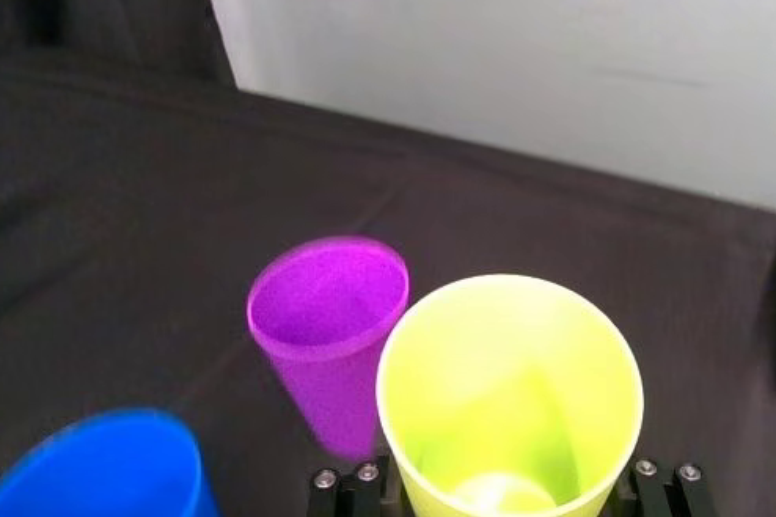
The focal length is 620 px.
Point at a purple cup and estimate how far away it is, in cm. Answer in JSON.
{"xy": [324, 305], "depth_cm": 27.9}
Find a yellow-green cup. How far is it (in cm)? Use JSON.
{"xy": [509, 392], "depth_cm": 17.5}
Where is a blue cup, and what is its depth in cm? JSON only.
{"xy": [104, 506], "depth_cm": 21.5}
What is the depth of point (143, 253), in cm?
40.5
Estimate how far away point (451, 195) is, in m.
0.433
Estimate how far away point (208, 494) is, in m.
0.189
